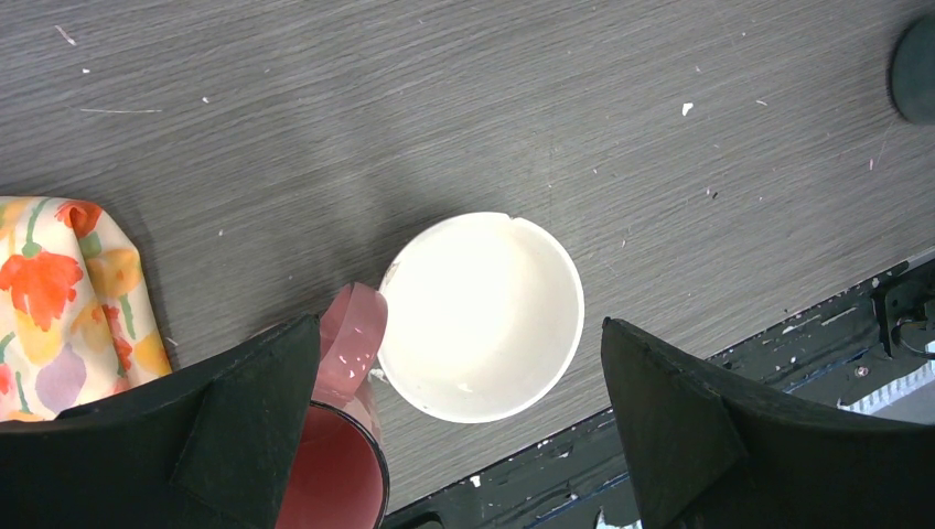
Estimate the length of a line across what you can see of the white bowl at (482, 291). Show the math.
True size ≈ 11.4 cm
Edge pixels: (479, 422), (483, 213)
Apparent size = √((483 - 479)² + (422 - 213)²) = 209 px
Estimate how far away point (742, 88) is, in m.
0.34
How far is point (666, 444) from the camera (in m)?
0.10
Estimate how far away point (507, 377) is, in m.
0.28
